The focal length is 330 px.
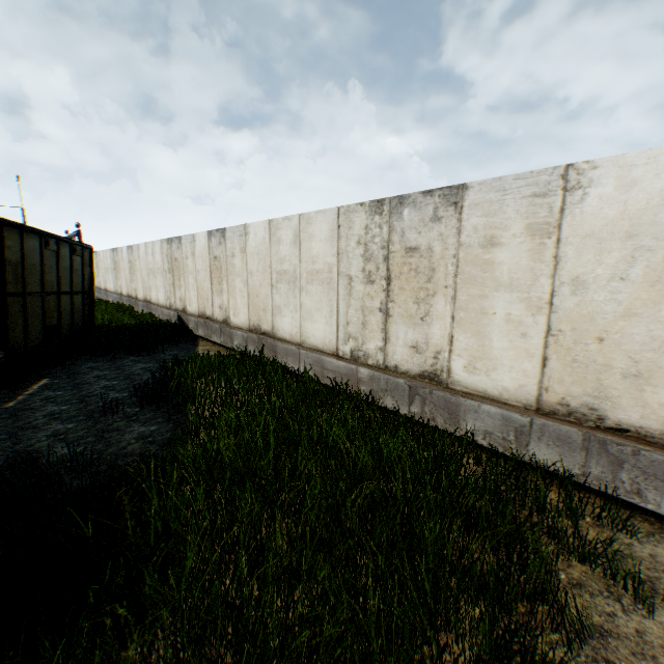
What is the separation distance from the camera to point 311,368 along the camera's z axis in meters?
6.97

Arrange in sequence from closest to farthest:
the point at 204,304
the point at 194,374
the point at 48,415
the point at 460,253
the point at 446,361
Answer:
the point at 460,253 < the point at 446,361 < the point at 48,415 < the point at 194,374 < the point at 204,304

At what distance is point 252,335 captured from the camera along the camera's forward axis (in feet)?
30.6

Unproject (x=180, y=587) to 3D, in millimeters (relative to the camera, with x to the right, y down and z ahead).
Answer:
(-1103, 1857, 2410)

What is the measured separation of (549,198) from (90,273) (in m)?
13.9

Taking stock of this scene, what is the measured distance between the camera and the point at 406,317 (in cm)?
551

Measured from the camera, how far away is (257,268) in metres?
8.74

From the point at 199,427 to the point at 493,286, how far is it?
15.2 feet

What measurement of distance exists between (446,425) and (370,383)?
1576 millimetres

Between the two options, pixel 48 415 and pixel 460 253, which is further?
pixel 48 415

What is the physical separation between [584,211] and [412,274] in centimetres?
228

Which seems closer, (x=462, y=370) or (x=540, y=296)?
(x=540, y=296)

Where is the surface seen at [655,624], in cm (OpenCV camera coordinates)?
(247, 223, 254)

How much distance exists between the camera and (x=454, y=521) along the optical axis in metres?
3.08

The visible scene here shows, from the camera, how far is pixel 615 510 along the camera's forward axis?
3725mm

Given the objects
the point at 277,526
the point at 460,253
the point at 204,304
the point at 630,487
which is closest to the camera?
the point at 277,526

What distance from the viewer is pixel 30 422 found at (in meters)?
5.71

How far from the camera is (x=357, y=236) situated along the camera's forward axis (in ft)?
19.9

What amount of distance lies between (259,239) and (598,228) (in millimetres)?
6928

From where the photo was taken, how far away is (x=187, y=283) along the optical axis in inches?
496

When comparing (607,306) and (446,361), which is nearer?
(607,306)

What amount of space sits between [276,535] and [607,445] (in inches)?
145

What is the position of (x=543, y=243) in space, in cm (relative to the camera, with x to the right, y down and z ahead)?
(251, -106, 395)
